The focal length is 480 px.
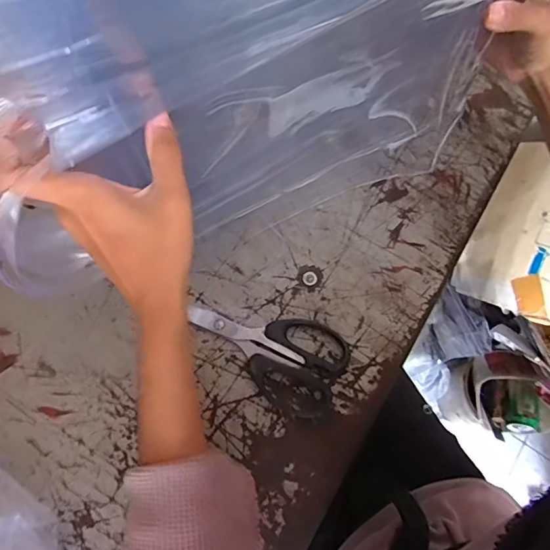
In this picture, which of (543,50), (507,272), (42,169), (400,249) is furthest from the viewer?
(507,272)

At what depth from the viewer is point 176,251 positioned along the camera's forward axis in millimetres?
268

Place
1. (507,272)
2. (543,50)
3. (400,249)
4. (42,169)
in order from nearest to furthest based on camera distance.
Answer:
(42,169) → (543,50) → (400,249) → (507,272)

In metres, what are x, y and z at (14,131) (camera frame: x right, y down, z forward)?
(-0.127, -0.070, 0.234)

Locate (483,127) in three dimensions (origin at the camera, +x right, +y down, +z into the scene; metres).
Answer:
(0.207, -0.147, 0.477)

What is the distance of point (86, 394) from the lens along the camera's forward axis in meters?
0.38

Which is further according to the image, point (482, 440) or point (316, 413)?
point (482, 440)

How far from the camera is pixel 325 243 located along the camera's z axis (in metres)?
0.43

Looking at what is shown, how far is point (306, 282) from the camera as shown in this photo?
414 millimetres

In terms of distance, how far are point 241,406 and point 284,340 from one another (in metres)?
0.06

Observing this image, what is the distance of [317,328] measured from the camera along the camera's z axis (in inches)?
15.74

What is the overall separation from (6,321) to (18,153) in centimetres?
21.5

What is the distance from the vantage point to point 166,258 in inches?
10.54

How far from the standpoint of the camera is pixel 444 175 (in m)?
0.46

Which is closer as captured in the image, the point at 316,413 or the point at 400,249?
the point at 316,413

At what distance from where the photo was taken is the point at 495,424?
98.6cm

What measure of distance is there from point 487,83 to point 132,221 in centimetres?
40.9

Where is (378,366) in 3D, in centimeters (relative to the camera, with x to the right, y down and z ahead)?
(8.4, 7.5, 39.1)

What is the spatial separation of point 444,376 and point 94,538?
921 mm

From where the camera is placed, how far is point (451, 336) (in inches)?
41.28

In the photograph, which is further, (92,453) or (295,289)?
(295,289)

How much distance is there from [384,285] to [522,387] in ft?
2.29

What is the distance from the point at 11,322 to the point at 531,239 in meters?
0.83
